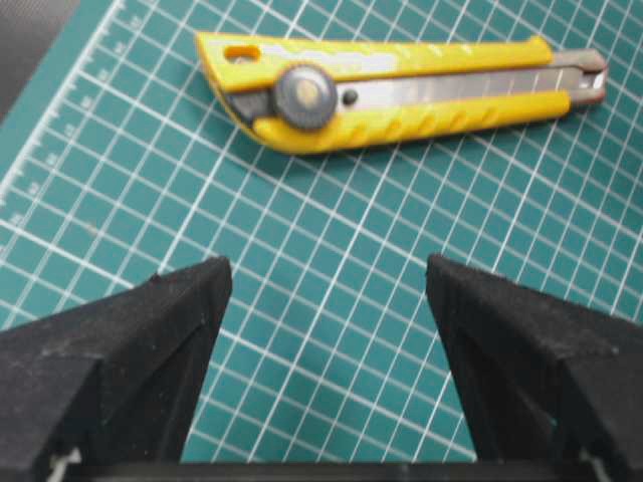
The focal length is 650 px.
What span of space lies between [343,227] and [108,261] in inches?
2.81

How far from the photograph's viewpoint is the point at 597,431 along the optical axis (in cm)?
7.6

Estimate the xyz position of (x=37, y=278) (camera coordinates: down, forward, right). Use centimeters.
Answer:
(0.8, 18.3, -7.8)

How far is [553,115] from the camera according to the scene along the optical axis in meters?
0.218

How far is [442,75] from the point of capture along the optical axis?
0.207 m

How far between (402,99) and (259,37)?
0.154 ft

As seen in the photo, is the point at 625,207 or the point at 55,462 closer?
the point at 55,462

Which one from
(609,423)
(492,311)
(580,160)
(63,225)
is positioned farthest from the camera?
(580,160)

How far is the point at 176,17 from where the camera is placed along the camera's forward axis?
0.644ft

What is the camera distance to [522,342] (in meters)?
0.096

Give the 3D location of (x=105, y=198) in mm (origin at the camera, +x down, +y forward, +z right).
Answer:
(-15, 189, -61)

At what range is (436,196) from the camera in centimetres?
21.5

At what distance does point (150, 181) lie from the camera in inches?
7.56

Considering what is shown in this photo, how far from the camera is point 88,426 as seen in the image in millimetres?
81

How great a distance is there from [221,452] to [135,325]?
4.10 inches

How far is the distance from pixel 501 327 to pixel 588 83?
5.90 inches

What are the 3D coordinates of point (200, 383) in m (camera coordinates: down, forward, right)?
(0.027, 0.134, -0.024)

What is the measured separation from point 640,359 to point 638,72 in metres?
0.189

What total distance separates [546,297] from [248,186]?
0.109 m

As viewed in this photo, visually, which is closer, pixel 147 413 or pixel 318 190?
pixel 147 413

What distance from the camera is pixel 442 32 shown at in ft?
0.718

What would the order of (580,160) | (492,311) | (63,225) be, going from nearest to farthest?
(492,311), (63,225), (580,160)

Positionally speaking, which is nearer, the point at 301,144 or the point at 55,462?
the point at 55,462
